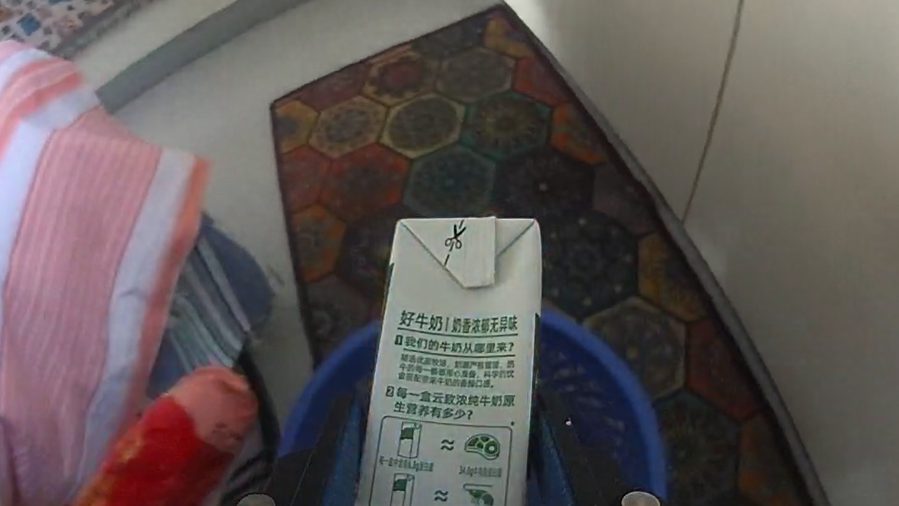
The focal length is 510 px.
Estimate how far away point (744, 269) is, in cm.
40.0
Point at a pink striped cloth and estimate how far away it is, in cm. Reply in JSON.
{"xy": [33, 268], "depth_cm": 21.2}
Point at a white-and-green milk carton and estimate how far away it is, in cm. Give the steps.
Pixel: (449, 459)
Endpoints: (363, 443), (527, 464)
Apparent size = sqrt((527 - 363)**2 + (464 - 443)**2) = 165 px
True size ~ 3.8 cm
Depth = focal length * true size / apparent size = 510 * 3.8 / 165 = 11.7 cm
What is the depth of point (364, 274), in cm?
67.6
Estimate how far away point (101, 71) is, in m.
0.901
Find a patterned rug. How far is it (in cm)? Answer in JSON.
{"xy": [498, 157], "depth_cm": 70.9}
